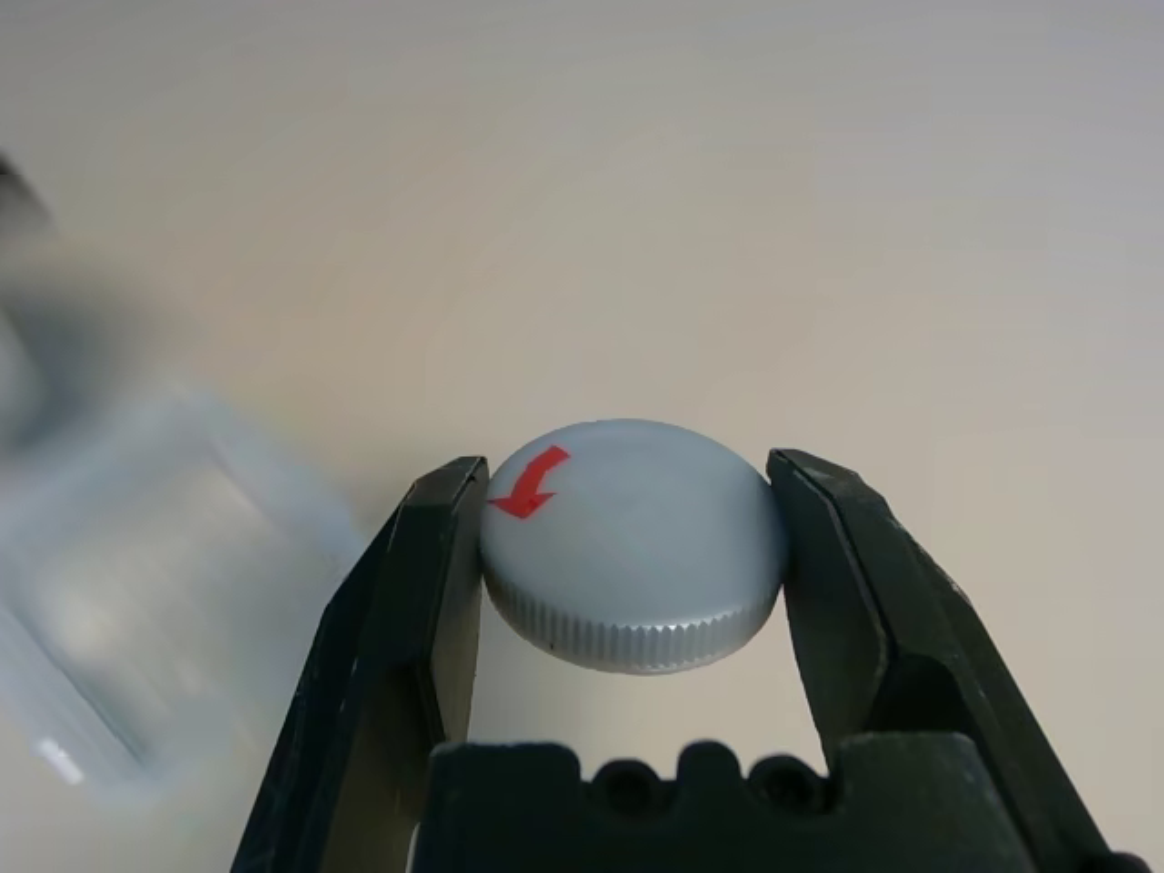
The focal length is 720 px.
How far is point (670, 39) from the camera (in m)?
0.617
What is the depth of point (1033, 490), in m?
0.326
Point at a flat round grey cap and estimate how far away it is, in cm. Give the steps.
Pixel: (630, 541)
Endpoints: (481, 546), (784, 546)
Size in pixels = 784 - 481 = 303 px
True size: about 4.8 cm
Distance from the camera = focal length * true size / size in pixels = 720 * 4.8 / 303 = 11.4 cm
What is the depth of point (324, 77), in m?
0.544
